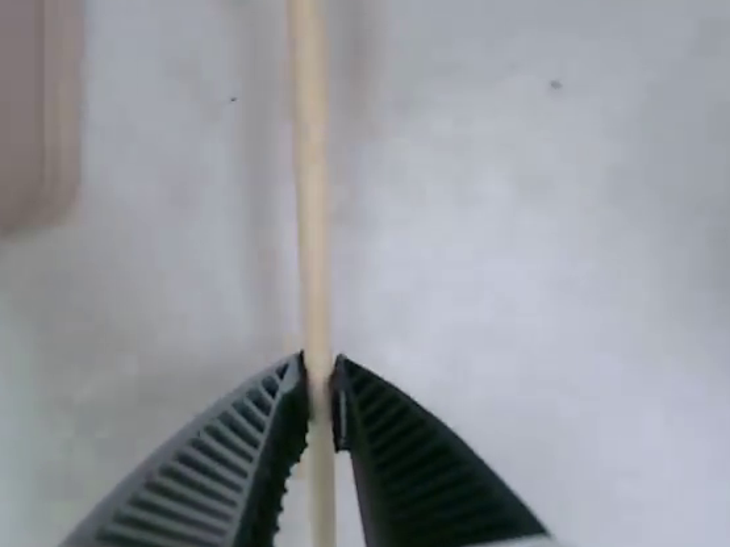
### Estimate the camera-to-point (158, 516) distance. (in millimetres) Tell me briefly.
87 mm or so.

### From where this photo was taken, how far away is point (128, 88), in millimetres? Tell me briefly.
Close to 115 mm.

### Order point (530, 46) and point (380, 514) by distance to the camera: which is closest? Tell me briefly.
Point (380, 514) is nearer the lens.

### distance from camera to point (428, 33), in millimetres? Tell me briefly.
I'd say 113 mm.

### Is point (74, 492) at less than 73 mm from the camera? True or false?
false

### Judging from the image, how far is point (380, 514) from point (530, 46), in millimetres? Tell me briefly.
About 88 mm apart.

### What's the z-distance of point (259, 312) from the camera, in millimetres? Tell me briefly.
Close to 138 mm.

